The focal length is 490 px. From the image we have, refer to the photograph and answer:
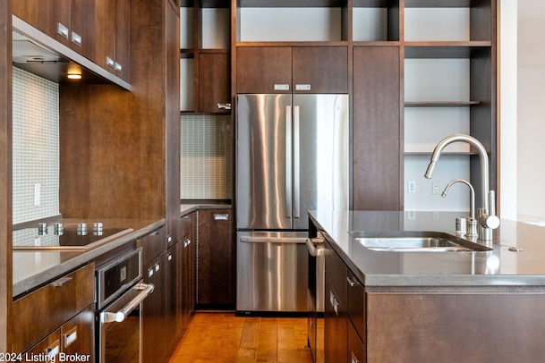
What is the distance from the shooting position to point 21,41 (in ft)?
5.90

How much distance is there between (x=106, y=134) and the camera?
9.14 feet

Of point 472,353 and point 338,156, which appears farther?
point 338,156

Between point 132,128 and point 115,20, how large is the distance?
1.93 feet

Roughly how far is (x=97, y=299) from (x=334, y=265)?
2.86 feet

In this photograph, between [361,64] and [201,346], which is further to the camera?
[361,64]

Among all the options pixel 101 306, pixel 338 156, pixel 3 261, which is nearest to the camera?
pixel 3 261

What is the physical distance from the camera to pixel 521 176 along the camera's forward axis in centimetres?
705

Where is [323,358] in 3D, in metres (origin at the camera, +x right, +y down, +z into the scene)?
(0.24, 0.84, 2.31)

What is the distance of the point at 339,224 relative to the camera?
231 centimetres

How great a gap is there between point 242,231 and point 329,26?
1935mm

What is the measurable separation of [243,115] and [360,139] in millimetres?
944

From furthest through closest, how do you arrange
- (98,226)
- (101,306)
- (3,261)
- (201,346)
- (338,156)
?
(338,156)
(201,346)
(98,226)
(101,306)
(3,261)

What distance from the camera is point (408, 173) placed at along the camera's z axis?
4.34m

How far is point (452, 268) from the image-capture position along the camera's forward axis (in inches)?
49.5

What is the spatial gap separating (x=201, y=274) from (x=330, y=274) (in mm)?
2168

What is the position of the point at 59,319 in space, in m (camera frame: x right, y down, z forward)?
(-0.62, 0.40, 1.42)

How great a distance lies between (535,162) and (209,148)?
5.08 metres

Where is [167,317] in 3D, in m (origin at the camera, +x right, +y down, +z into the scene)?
(-0.61, 0.79, 2.85)

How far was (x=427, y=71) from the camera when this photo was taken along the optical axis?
4.32 m

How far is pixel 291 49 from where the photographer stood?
3902 millimetres

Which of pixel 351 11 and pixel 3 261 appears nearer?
pixel 3 261

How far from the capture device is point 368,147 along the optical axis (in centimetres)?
392
